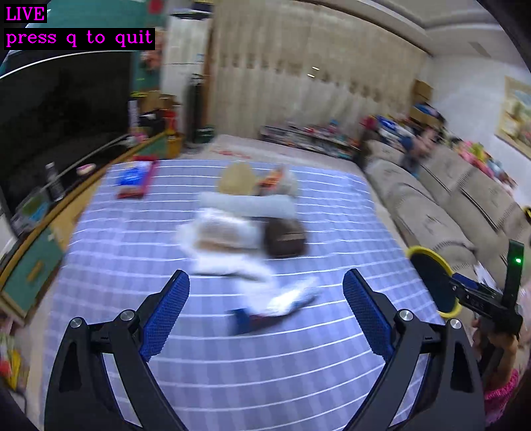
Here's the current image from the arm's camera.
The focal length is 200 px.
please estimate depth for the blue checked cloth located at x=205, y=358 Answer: 16.7 centimeters.
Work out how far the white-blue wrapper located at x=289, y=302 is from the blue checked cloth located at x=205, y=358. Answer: 12.0 centimeters.
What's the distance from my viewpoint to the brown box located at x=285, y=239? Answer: 29.1 centimeters.
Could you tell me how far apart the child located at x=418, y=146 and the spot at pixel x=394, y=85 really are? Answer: 104.1 centimeters.
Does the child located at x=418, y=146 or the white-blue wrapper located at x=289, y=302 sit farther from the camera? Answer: The child.
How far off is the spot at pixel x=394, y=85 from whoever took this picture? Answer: 197.0 centimeters.
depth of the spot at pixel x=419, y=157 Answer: 179.7 centimeters.
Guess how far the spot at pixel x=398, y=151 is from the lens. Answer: 186.2 centimeters.
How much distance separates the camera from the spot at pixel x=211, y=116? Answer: 256.7 centimeters.
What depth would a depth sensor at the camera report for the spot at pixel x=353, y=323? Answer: 21.9 centimeters.
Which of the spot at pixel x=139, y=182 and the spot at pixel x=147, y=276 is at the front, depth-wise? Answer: The spot at pixel x=147, y=276.
